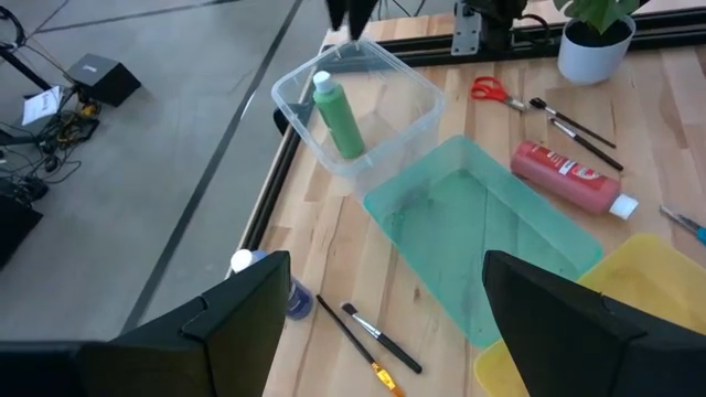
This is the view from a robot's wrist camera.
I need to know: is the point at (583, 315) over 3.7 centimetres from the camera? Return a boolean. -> true
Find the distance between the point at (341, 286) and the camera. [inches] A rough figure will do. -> Around 21 inches.
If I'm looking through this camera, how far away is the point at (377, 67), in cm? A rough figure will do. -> Its depth is about 60 centimetres.
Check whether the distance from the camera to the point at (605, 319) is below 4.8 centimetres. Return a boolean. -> false
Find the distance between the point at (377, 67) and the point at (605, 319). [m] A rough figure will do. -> It's about 0.59 metres.
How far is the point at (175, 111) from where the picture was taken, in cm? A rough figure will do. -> That's 253 centimetres.
